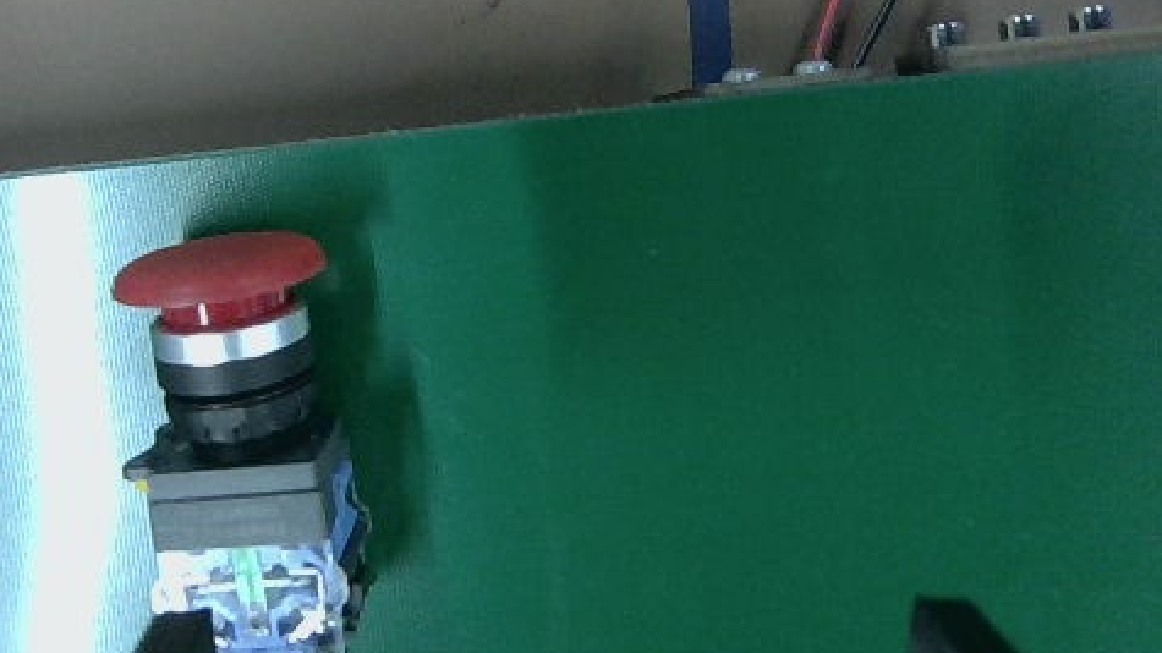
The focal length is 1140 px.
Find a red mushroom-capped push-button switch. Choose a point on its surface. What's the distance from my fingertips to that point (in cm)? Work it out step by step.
Where the fingertips would meet: pixel (557, 632), depth ≈ 16.0 cm
Red mushroom-capped push-button switch: pixel (214, 282), depth ≈ 21.1 cm
Forward = object depth − fingertip depth = 21.1 − 16.0 = 5.1 cm
Right of the fingertips ≈ -6.0 cm
Down from the fingertips ≈ -4.7 cm
Straight-line distance = √(forward² + right² + down²) = √(5.1² + (-6.0)² + (-4.7)²) = 9.2 cm
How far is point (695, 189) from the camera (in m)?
0.226
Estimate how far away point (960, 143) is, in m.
0.222
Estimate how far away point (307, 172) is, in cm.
23.0
